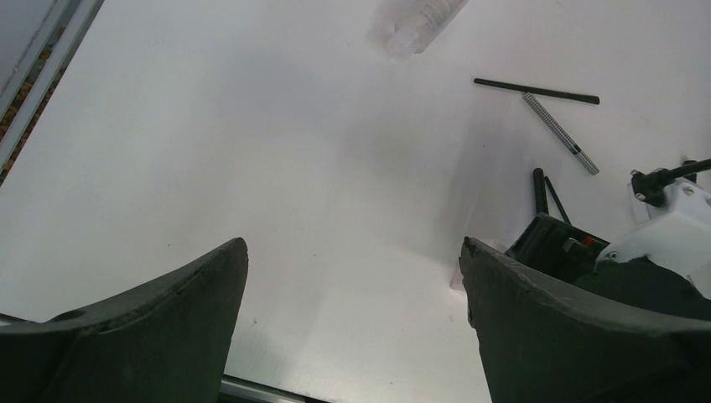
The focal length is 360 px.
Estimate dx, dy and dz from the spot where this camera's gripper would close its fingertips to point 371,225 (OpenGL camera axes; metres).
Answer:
(0.016, -0.005, -0.216)

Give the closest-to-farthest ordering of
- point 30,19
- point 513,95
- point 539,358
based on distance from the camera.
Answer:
point 539,358 → point 30,19 → point 513,95

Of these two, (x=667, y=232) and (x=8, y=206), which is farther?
(x=8, y=206)

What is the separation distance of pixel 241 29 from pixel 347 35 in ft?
0.356

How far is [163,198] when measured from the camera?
0.322m

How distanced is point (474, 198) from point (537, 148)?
10.7 centimetres

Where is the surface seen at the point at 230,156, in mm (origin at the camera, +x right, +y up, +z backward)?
(-120, 44, -340)

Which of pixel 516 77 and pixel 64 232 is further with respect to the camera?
pixel 516 77

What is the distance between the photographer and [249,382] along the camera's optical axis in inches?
12.75

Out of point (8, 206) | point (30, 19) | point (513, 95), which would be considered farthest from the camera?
point (513, 95)

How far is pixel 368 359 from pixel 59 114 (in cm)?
35.8

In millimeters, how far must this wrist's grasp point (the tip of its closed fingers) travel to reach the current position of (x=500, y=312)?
63

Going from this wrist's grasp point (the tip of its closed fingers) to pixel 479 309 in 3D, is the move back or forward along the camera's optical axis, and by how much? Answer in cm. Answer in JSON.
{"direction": "back", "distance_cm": 2.4}

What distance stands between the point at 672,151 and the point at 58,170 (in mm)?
698

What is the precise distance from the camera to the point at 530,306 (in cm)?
8.9

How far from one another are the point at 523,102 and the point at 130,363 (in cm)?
45.6

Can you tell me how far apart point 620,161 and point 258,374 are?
1.598ft

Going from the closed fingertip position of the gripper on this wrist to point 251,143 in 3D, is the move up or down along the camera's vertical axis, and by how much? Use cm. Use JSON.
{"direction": "up", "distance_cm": 7.4}

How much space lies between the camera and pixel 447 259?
381mm

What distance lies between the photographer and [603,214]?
1.430 ft

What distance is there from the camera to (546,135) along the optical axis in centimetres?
42.9

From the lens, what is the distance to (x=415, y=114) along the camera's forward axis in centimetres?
39.1

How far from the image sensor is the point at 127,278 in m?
0.308

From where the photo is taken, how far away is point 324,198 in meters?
0.357

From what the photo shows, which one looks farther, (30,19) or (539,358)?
(30,19)

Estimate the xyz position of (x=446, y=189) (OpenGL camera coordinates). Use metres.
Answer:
(0.096, 0.015, -0.390)

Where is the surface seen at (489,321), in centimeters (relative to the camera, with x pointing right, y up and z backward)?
(4.3, -3.8, -11.6)
